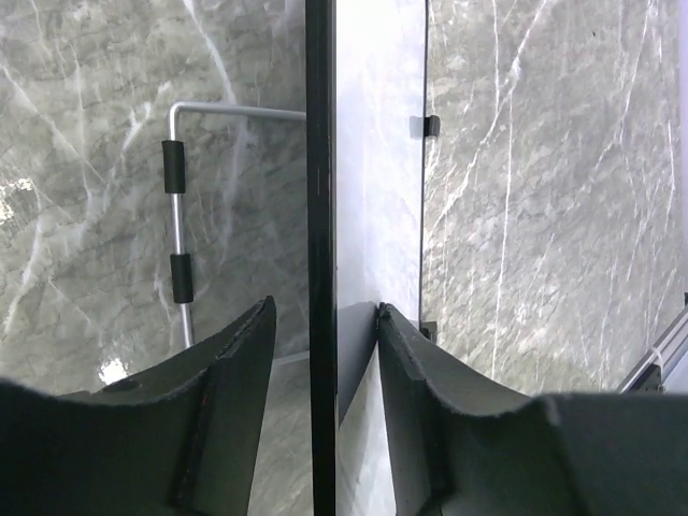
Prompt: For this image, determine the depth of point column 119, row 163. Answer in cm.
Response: Somewhere near 20.5 cm.

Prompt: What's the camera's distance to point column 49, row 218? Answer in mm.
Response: Looks like 192 mm.

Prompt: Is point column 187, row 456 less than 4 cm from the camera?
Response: No.

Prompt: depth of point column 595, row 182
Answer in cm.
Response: It's roughly 46.8 cm from the lens.

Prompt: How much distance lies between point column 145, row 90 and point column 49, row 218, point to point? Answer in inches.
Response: I get 3.0 in.

